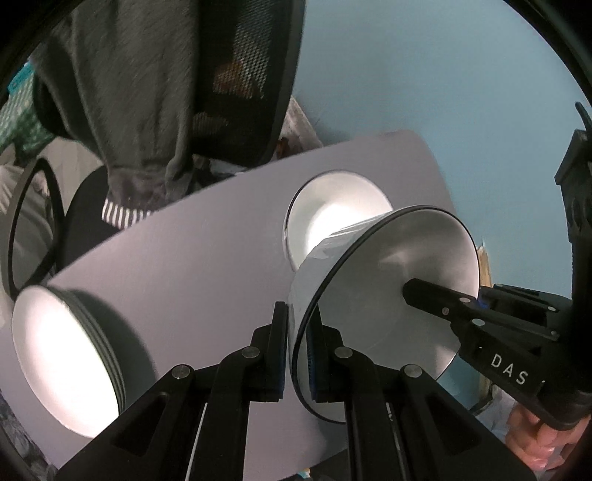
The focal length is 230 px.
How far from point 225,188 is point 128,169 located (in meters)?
0.291

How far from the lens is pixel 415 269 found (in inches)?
5.24

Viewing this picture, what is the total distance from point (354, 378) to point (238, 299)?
161 mm

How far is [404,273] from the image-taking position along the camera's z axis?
5.35 inches

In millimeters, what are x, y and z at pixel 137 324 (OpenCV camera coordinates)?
(-154, 73, 174)

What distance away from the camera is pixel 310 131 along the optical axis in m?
0.581

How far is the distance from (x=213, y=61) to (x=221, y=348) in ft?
1.013

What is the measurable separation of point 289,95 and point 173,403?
0.239 metres

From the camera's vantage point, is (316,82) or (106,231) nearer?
(106,231)

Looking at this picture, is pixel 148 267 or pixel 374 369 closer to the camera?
pixel 374 369

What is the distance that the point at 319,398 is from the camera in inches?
2.45

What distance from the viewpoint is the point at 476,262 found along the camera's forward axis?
105mm

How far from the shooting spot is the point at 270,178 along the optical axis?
224 millimetres

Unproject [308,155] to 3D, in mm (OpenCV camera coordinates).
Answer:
(14, -105, 238)

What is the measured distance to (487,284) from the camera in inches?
10.76

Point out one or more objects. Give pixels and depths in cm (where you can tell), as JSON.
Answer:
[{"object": "black mesh chair", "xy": [252, 74]}, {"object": "grey table", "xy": [185, 252], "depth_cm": 19.5}, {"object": "grey garment", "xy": [141, 93], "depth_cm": 18.8}]

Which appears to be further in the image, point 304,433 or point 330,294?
point 304,433

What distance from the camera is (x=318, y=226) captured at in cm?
22.5
